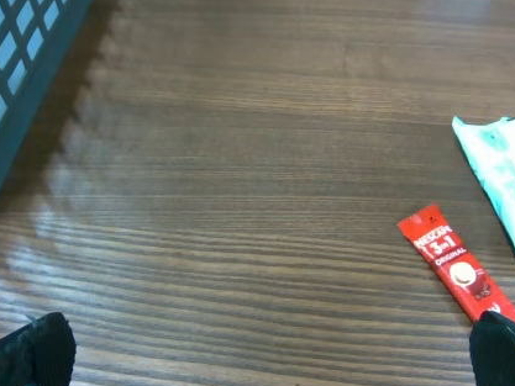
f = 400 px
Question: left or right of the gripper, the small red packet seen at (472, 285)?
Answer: Right.

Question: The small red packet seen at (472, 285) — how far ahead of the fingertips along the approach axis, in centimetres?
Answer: About 14.0 centimetres.

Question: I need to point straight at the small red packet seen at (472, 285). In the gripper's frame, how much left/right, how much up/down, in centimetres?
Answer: Right 13.2 centimetres, then down 10.0 centimetres.

